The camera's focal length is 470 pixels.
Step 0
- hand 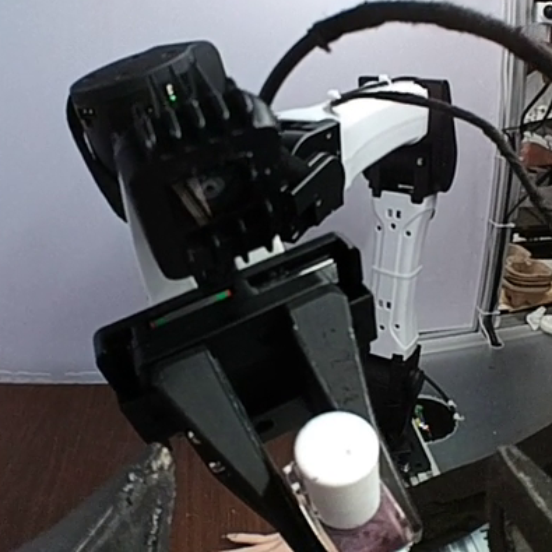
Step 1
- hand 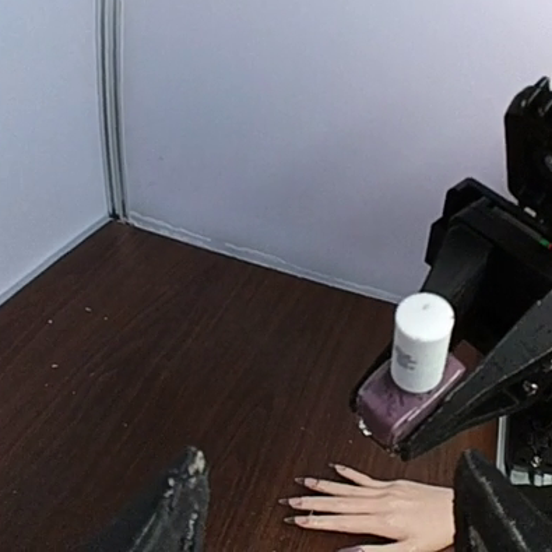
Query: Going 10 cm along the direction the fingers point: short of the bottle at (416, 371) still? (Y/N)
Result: N
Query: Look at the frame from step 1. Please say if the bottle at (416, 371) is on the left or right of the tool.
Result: right
